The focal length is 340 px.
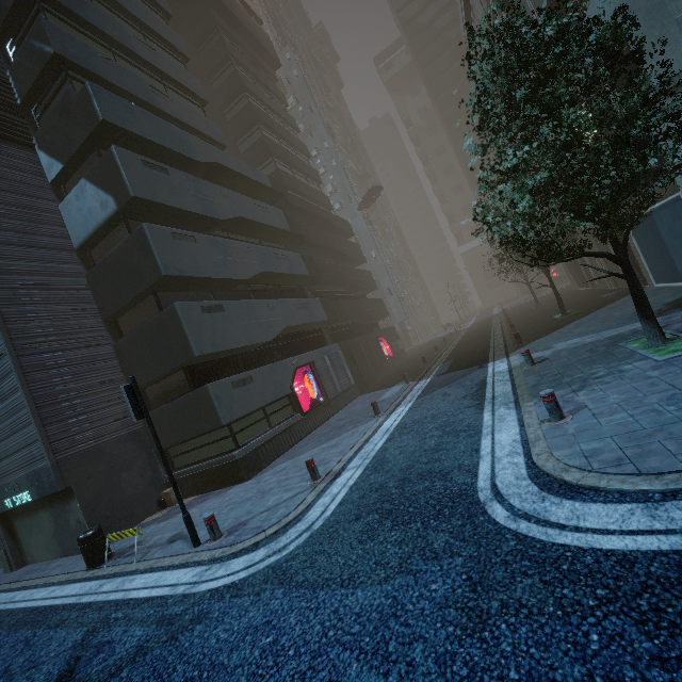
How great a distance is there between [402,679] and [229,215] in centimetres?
1708

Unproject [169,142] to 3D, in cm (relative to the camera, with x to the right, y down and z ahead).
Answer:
(-731, -850, 1458)

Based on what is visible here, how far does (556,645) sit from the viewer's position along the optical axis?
2.57m

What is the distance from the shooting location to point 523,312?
29562 mm

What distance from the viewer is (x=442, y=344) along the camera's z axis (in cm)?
3172

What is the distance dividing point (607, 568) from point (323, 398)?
14.4 meters

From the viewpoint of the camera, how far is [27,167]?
13.1m

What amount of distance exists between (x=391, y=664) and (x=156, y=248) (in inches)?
498

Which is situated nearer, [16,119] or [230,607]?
[230,607]

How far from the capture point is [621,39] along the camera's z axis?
7.55 meters

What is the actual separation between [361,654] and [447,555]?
4.58ft

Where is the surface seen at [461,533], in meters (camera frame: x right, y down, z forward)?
(1.52, 2.42, 4.29)

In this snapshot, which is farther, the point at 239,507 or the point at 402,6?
the point at 402,6

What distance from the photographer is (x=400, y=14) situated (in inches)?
2510

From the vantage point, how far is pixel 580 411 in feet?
20.1

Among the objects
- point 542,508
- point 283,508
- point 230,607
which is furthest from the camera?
point 283,508

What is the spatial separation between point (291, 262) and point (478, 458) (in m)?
16.1

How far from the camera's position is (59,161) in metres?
13.2

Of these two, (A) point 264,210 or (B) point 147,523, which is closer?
(B) point 147,523

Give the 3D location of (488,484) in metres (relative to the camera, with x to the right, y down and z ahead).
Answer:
(2.22, 2.16, 5.14)

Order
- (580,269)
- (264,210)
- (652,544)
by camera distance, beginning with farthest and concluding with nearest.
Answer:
(580,269), (264,210), (652,544)

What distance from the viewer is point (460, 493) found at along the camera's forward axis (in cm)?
520

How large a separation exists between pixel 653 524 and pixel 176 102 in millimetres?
23441
